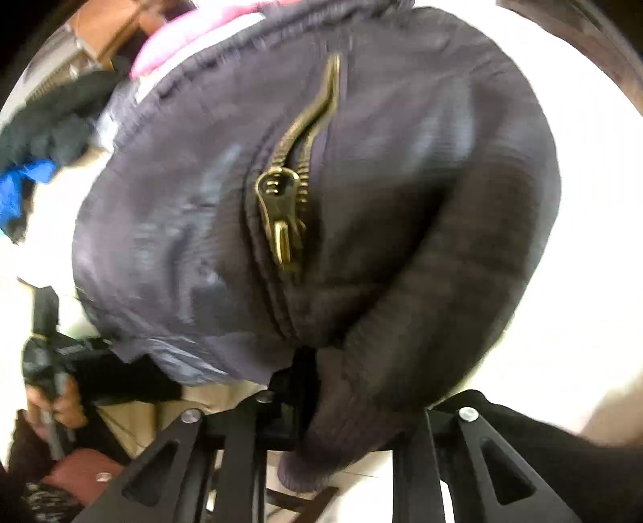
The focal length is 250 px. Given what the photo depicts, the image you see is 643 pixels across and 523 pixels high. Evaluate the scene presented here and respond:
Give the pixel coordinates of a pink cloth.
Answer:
[180,36]

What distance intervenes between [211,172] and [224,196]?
0.018 m

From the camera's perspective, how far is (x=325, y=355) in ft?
0.299

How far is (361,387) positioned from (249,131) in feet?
0.365

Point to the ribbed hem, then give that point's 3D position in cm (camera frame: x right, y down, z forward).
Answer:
(381,362), at (1.7, 2.4, 7.1)

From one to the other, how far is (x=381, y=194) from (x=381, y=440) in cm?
7.6

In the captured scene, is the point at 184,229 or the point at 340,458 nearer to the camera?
the point at 340,458

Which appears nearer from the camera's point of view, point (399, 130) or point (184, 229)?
point (399, 130)

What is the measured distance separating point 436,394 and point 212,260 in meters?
0.097

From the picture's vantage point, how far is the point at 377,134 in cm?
6.8

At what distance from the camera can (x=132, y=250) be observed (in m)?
0.117

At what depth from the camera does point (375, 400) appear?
70 mm

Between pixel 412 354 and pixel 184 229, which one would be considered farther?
pixel 184 229

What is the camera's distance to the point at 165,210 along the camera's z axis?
0.356 ft

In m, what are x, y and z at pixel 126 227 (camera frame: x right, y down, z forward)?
(-0.127, -0.035, 0.118)

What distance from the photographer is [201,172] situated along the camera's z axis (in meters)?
0.101

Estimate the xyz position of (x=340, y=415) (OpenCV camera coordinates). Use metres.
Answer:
(0.005, 0.044, 0.073)

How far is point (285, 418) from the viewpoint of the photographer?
0.068m

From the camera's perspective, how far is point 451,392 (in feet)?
0.210
